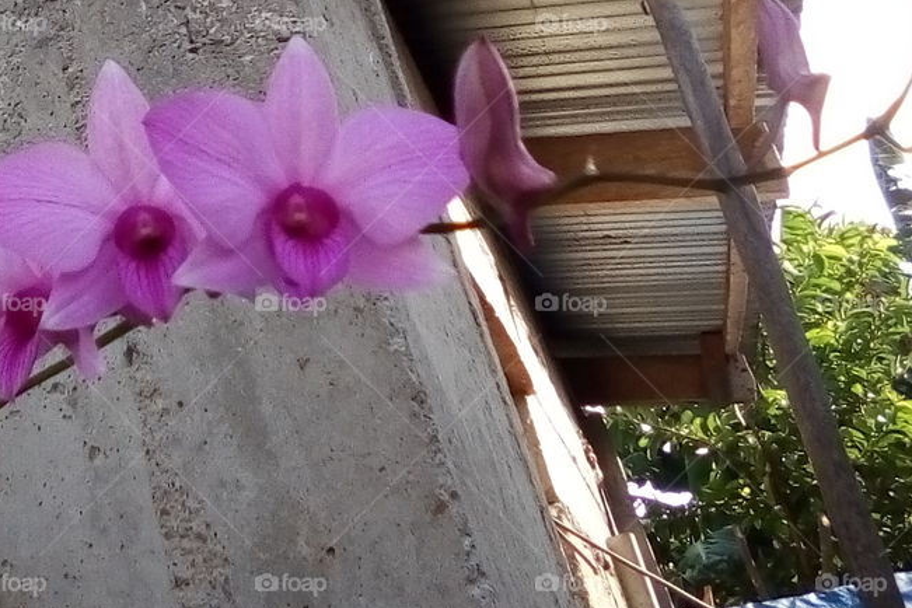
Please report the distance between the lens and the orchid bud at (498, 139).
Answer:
Its depth is about 347 mm.
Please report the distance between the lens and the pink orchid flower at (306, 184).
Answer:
Its depth is about 361 mm.
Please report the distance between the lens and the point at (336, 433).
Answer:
Its depth is about 522 mm.
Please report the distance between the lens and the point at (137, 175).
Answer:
Its depth is about 371 mm.
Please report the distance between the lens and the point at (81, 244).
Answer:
Its depth is about 367 mm.
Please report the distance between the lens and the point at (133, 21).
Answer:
Its depth is about 581 mm.
